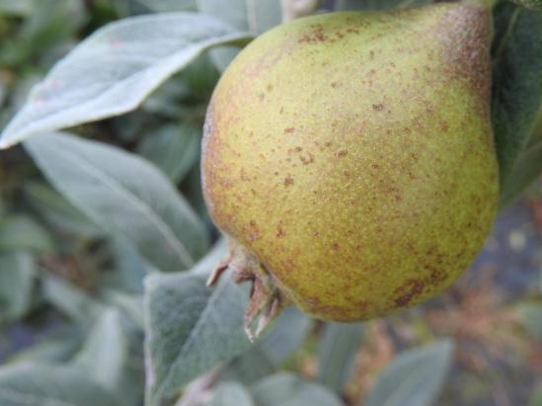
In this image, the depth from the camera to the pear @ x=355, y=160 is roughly 11.8 cm.
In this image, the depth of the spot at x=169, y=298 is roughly 14.8 cm.
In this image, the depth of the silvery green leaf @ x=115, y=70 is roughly 13.8 cm.
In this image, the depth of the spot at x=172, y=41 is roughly 14.3 cm.
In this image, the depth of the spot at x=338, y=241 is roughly 11.9 cm.
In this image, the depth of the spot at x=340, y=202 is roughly 11.9 cm.
